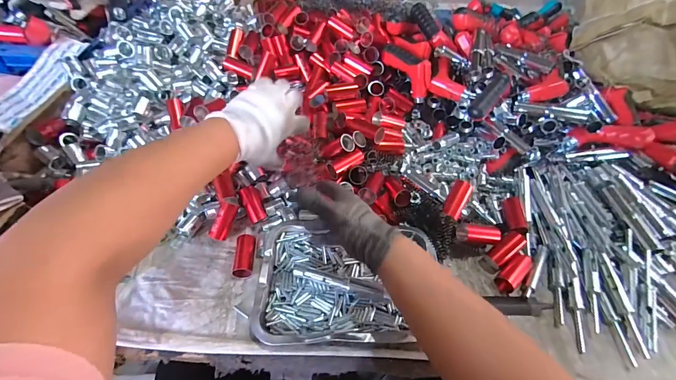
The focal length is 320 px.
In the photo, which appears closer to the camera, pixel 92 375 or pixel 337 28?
pixel 92 375

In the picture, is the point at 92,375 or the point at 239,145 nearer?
the point at 92,375

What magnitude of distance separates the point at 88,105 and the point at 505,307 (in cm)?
78.5

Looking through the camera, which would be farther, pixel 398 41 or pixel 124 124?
pixel 398 41

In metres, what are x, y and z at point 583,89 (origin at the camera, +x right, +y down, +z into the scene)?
(0.494, -0.202, 0.636)

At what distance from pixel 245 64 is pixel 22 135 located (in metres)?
0.40

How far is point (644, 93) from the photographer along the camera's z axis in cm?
71.7

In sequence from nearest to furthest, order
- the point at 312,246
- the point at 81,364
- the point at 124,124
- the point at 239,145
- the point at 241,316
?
1. the point at 81,364
2. the point at 239,145
3. the point at 241,316
4. the point at 312,246
5. the point at 124,124

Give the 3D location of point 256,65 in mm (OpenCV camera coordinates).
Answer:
(-171, -261, 665)

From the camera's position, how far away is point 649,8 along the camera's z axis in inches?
26.96

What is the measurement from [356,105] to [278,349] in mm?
440

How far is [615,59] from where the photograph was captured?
759 mm

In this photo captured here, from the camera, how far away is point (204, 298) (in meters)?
0.46

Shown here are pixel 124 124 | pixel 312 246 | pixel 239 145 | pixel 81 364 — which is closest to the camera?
pixel 81 364

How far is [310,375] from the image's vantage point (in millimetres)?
436

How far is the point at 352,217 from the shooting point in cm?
35.9

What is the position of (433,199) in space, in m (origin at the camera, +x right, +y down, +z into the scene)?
(0.157, 0.016, 0.518)

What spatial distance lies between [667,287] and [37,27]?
1.18 meters

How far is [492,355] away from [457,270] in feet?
0.73

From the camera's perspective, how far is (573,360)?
41.5 cm

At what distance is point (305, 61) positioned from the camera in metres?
0.71

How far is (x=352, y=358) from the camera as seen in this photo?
41.1 centimetres

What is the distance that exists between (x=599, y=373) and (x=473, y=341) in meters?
0.26
